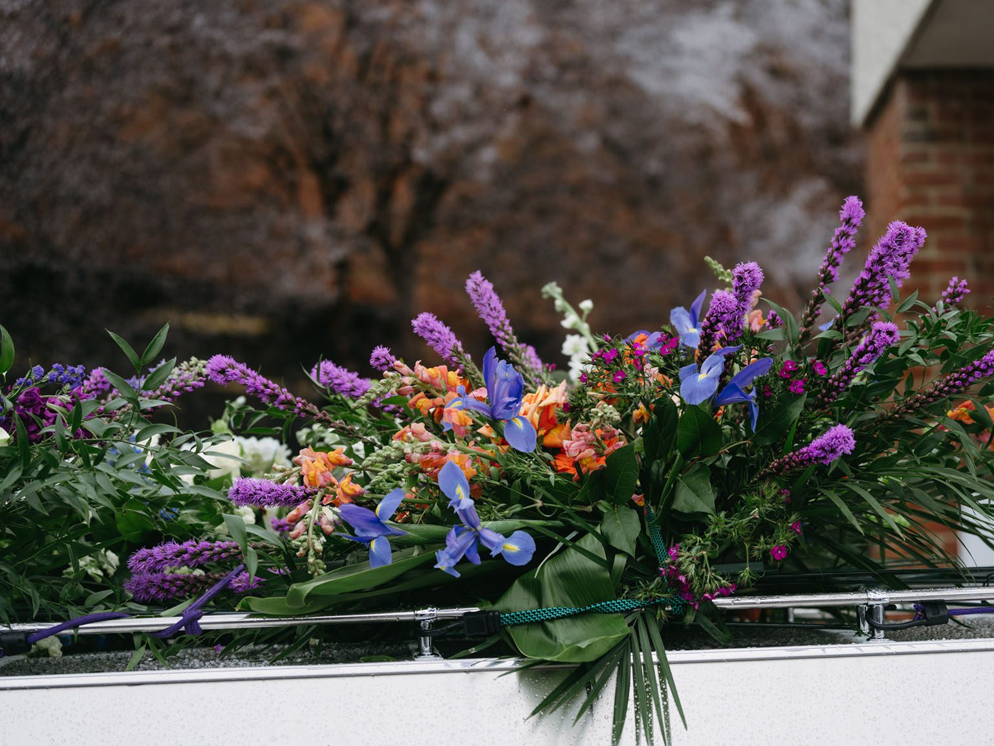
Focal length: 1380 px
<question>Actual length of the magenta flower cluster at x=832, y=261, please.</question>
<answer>Approximately 0.19m.</answer>
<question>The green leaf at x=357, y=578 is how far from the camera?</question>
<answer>The depth is 1.59m.</answer>
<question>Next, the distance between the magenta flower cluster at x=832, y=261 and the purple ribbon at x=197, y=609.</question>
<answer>Around 0.89m.</answer>
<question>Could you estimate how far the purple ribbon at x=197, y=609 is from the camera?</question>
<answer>Depth: 1.67m.</answer>
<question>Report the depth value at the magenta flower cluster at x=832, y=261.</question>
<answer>That's 1.72m.</answer>
